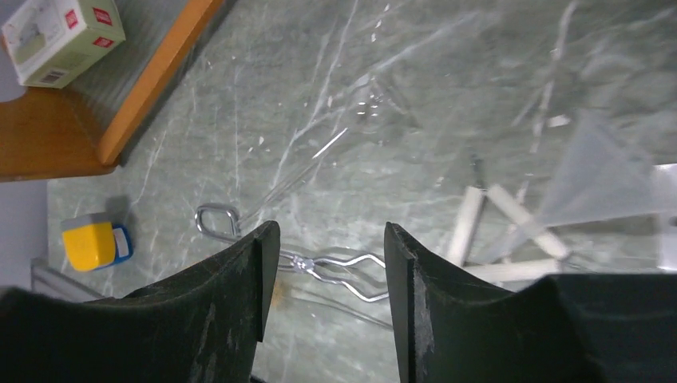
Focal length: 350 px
1. What distance is the spot at pixel <539, 96> from the camera at, in metres?
approximately 0.196 m
2. What distance is the spot at pixel <574, 170> from the camera at, in metres?
approximately 0.193 m
3. What distance is the spot at pixel <64, 212> from the camera at, in metres?
approximately 0.409 m
